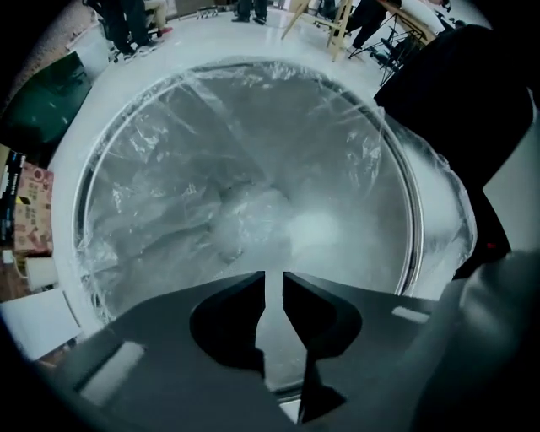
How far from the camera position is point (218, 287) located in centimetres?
6.4

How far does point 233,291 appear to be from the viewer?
6.5 cm
